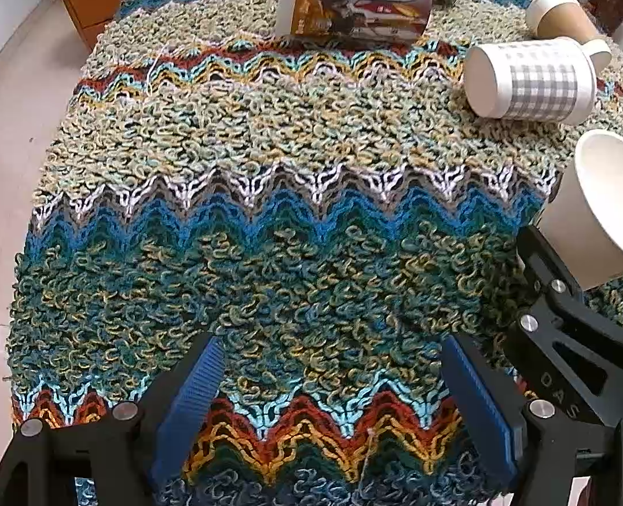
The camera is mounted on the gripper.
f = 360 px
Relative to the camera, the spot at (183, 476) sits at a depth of 15.1 centimeters.
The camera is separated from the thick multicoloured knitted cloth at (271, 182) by 21.1 centimeters.
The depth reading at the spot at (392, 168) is 21.4 centimeters.
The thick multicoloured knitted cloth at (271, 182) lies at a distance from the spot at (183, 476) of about 17.5 centimeters.
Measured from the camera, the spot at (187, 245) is 19.7 centimeters away.
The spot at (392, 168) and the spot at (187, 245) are 13.3 centimeters apart.
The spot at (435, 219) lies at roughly 20.1 centimeters from the camera.
